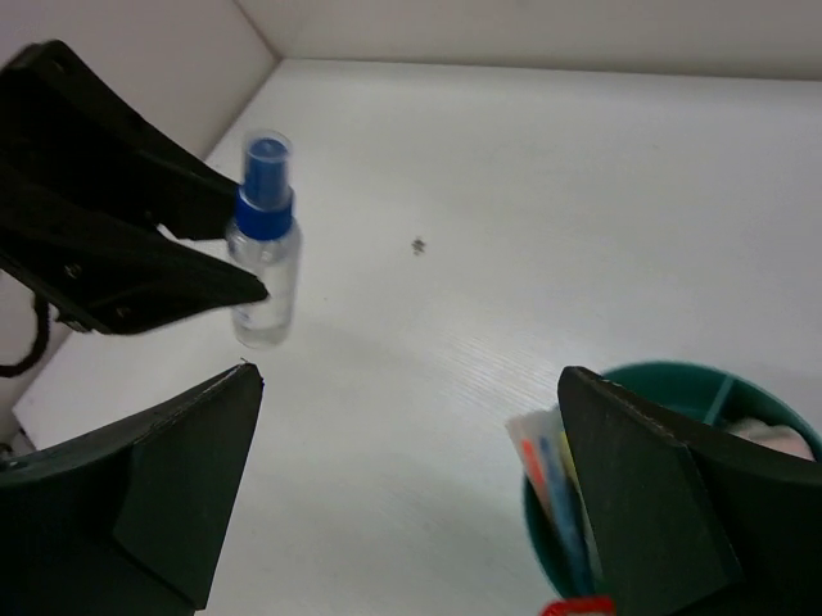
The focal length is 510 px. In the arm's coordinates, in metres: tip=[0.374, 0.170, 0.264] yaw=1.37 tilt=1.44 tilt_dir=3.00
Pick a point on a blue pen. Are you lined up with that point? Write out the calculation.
Blue pen: at (572, 542)
Going straight down, the gripper lands at: (537, 495)
Gap right in the picture ~ 0.013 m
Gap up in the picture ~ -0.022 m
Picture right, in the arm's axes = (cos(yaw), sin(yaw)) = (cos(1.37), sin(1.37)) = (0.199, 0.980)
Picture up, in the arm's axes = (-sin(yaw), cos(yaw)) = (-0.980, 0.199)
Move = gap right * picture right + gap up * picture up = 0.013 * (0.199, 0.980) + (-0.022) * (-0.980, 0.199) = (0.024, 0.008) m
New position = tip + move = (0.374, 0.170) + (0.024, 0.008) = (0.398, 0.178) m
Length of the move = sqrt(0.024**2 + 0.008**2) = 0.025 m
Lined up (within 0.02 m)? 0.025 >= 0.02, so no
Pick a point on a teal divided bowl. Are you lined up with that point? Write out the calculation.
Teal divided bowl: at (717, 398)
Going straight down, the gripper lands at: (537, 495)
Gap right in the picture ~ 0.100 m
Gap up in the picture ~ 0.040 m
Picture right, in the arm's axes = (cos(yaw), sin(yaw)) = (cos(1.37), sin(1.37)) = (0.199, 0.980)
Picture up, in the arm's axes = (-sin(yaw), cos(yaw)) = (-0.980, 0.199)
Move = gap right * picture right + gap up * picture up = 0.100 * (0.199, 0.980) + 0.040 * (-0.980, 0.199) = (-0.019, 0.106) m
New position = tip + move = (0.374, 0.170) + (-0.019, 0.106) = (0.355, 0.276) m
Length of the move = sqrt((-0.019)**2 + 0.106**2) = 0.108 m
Lined up (within 0.02 m)? 0.108 >= 0.02, so no
